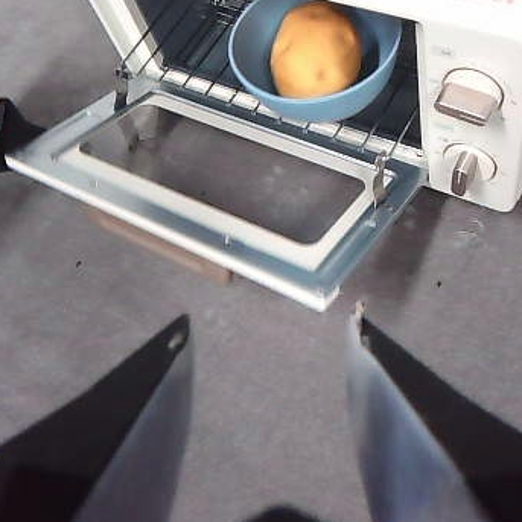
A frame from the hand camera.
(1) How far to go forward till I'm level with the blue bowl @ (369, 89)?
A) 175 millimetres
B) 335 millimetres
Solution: B) 335 millimetres
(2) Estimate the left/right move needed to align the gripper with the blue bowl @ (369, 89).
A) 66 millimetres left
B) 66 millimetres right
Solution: B) 66 millimetres right
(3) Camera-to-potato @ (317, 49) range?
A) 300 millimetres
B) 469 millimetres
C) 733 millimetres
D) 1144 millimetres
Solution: B) 469 millimetres
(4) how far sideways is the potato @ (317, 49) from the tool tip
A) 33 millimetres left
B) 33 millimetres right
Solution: B) 33 millimetres right
